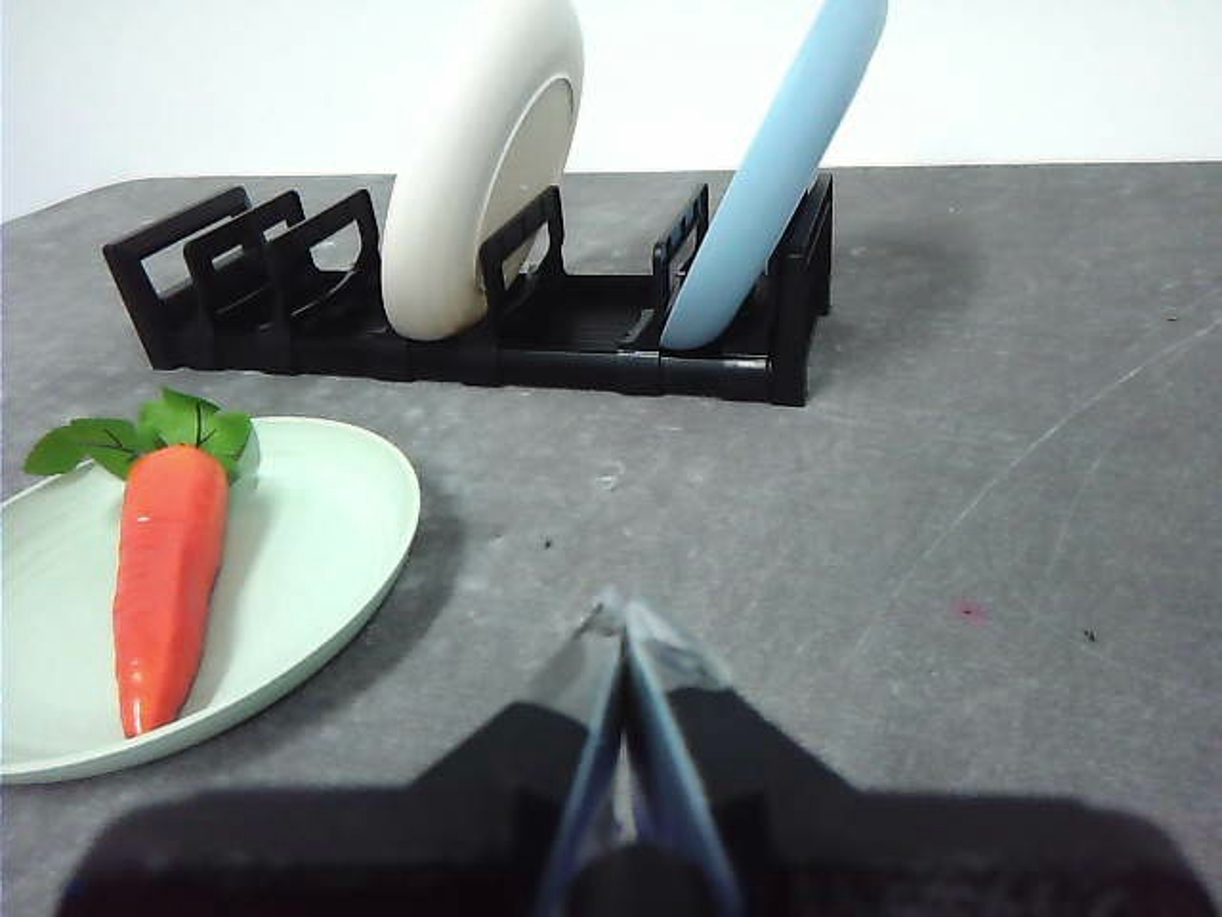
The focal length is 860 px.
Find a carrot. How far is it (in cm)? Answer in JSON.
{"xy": [176, 457], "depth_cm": 35.5}
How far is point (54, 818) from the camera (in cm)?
26.1
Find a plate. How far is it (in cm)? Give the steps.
Location: (770, 182)
Edge pixels: (745, 158), (804, 189)
Span in pixels = sqrt((804 - 745)^2 + (189 - 158)^2) = 67 px
Physical span ≈ 2.8 cm
Distance = focal length * physical span / span in pixels = 860 * 2.8 / 67 = 35.9 cm
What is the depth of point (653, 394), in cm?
43.9
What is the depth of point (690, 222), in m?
0.451
